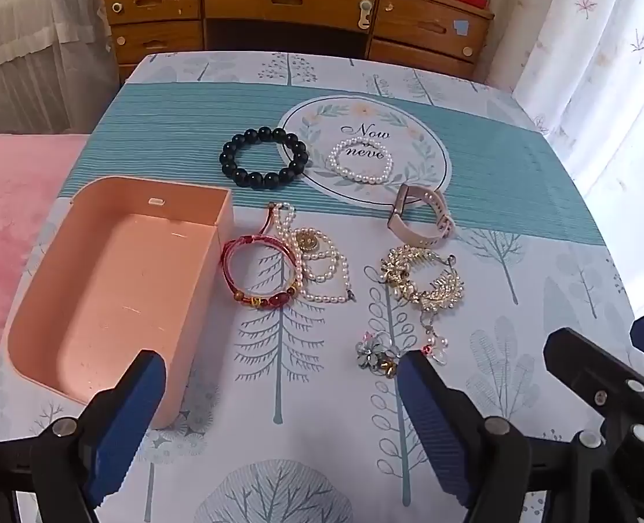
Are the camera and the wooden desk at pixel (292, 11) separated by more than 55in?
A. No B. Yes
A
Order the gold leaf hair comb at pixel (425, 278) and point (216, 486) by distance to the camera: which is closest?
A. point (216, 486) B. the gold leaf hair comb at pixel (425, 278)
A
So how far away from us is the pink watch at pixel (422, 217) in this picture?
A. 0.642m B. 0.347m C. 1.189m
B
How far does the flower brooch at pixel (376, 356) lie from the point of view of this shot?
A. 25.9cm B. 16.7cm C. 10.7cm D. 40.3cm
A
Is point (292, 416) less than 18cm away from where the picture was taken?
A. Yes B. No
B
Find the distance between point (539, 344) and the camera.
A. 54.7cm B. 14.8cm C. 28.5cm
C
